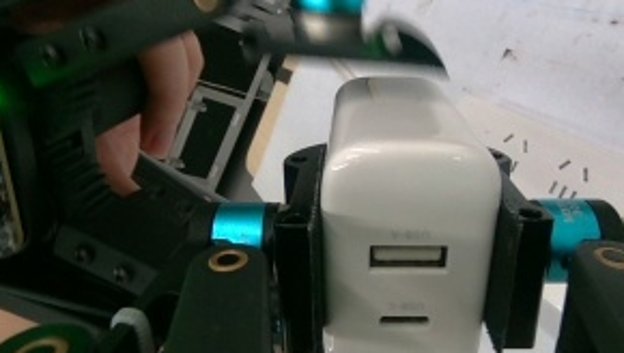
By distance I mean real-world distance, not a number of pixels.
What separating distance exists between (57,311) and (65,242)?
1.8 cm

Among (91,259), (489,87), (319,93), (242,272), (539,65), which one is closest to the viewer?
(242,272)

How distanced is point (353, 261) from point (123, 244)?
66 millimetres

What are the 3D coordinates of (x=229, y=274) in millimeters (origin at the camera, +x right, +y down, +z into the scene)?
(-12, 14, 69)

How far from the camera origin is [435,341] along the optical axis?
91 millimetres

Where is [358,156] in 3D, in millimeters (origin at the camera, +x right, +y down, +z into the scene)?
(8, -3, 78)

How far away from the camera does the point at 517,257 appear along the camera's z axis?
7.7cm

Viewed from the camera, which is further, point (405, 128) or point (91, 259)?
point (91, 259)

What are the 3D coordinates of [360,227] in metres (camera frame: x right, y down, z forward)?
(0.009, 0.009, 0.082)

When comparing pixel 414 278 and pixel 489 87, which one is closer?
pixel 414 278

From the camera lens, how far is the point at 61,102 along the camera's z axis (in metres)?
0.119

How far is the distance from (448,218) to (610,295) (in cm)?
2.7

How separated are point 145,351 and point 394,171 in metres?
0.047

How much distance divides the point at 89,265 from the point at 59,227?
0.040 feet

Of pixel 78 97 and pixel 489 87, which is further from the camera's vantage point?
pixel 489 87

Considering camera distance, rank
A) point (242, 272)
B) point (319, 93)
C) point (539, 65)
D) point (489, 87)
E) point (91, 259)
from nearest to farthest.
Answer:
1. point (242, 272)
2. point (91, 259)
3. point (539, 65)
4. point (489, 87)
5. point (319, 93)

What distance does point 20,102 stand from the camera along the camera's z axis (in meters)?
0.109

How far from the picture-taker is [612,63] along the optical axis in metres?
0.268

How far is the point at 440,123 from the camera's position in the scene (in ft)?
0.280

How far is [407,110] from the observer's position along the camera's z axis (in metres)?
0.092

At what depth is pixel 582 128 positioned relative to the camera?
0.905 feet

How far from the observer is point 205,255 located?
0.074 m

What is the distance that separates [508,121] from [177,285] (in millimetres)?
263
